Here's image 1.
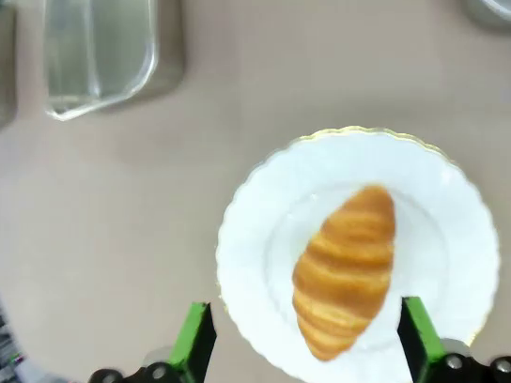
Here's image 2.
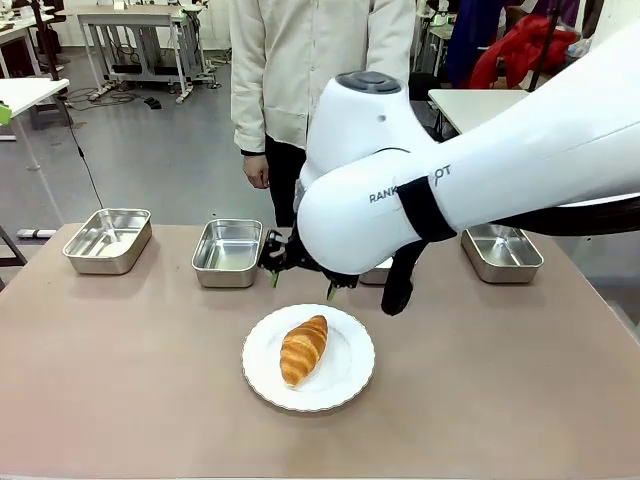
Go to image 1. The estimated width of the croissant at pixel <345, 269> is 6.6 centimetres.
